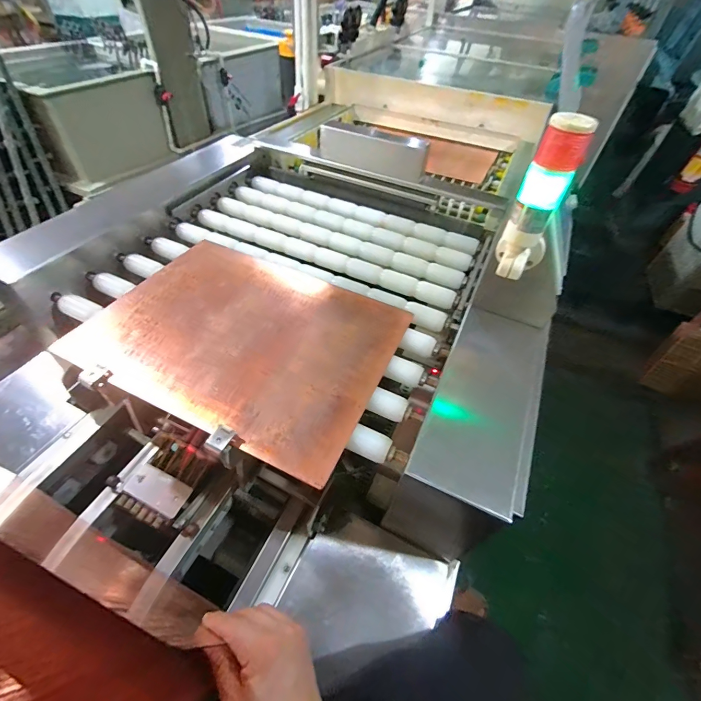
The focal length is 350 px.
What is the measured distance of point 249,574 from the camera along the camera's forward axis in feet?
1.934

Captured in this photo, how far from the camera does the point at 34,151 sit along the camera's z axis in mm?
1790

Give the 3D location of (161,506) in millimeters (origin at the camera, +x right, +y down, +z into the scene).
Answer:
(-340, 281, 625)

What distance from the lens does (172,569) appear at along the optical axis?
1.936 feet

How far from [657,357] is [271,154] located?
195.7cm

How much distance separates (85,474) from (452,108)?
1.674 meters

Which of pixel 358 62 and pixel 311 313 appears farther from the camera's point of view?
pixel 358 62

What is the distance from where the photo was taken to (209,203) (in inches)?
39.26

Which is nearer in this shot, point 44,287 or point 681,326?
point 44,287

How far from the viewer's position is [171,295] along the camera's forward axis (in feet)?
2.369

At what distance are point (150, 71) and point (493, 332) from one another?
8.488 feet

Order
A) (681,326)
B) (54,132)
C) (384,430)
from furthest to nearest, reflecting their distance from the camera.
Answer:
1. (54,132)
2. (681,326)
3. (384,430)

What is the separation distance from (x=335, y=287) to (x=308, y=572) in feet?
1.815

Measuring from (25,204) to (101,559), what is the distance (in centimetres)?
213.8

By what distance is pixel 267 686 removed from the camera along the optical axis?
29.8 centimetres

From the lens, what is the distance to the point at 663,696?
120.8cm

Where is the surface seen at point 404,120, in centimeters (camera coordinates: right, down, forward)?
(23.0, -98.5, 149.2)

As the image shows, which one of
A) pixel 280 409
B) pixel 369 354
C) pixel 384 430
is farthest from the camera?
pixel 384 430

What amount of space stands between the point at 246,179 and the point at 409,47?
1783 millimetres

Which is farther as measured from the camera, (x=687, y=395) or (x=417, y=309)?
(x=687, y=395)

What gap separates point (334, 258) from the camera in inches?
33.94

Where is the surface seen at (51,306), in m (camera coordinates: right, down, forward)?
(-0.629, -0.093, 0.731)

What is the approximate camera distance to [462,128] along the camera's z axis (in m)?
1.387
